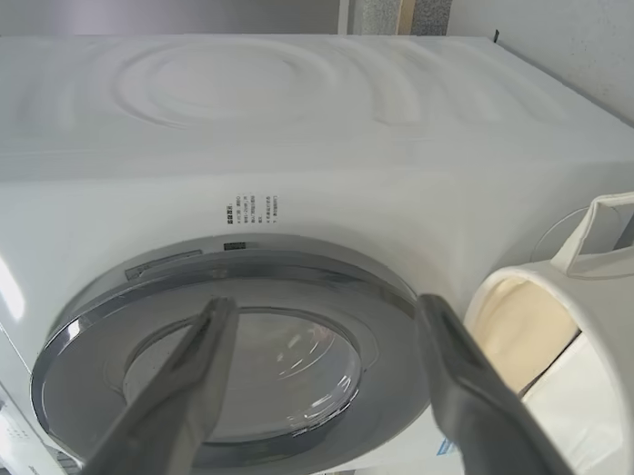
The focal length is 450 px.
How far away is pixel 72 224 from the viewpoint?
1.295 feet

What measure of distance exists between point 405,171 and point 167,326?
0.951ft

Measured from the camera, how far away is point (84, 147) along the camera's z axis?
16.20 inches

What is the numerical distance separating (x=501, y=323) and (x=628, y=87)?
1.074 ft

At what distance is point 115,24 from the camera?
1112 millimetres

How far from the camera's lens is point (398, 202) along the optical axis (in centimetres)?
43.1

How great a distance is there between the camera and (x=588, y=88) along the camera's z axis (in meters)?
0.59

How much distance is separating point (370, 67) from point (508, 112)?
20.1 cm

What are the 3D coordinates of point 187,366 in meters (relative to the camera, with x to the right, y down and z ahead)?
(-0.025, 0.025, 0.085)

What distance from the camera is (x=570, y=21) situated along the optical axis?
0.62 metres

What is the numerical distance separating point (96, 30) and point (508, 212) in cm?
110.4

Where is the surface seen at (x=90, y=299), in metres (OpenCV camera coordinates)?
(-0.215, 0.059, 0.427)

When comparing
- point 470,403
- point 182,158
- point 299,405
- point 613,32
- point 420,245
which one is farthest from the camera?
point 299,405

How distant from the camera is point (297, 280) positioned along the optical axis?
0.42 meters

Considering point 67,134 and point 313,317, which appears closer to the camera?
point 67,134

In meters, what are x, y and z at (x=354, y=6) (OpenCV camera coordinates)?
(0.092, -0.571, 1.103)

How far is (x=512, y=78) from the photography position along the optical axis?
62.3 cm

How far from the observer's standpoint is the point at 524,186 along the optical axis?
44.3 centimetres

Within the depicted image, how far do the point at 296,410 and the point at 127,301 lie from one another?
14.41 inches

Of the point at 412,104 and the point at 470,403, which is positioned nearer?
the point at 470,403

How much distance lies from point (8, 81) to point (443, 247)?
1.775ft

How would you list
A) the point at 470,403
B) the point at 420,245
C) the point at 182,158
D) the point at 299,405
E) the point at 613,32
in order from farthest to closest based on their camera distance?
the point at 299,405
the point at 613,32
the point at 420,245
the point at 182,158
the point at 470,403

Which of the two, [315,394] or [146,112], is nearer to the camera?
[146,112]
